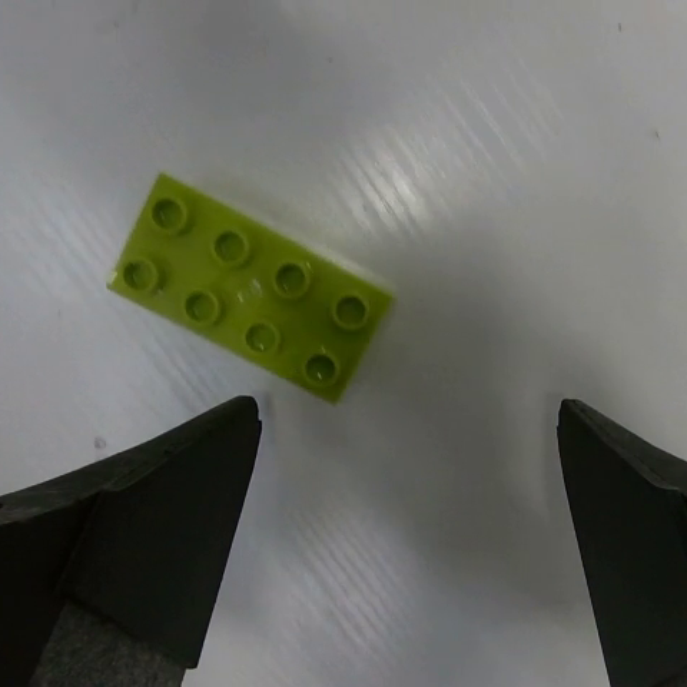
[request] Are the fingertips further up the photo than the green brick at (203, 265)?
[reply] No.
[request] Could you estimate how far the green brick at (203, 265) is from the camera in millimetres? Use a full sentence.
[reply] The camera is separated from the green brick by 134 mm.
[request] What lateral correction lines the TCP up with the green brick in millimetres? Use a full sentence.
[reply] Compared with the fingertips, the green brick sits off to the side by 48 mm left.
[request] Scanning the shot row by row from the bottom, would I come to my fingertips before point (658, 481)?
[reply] No.
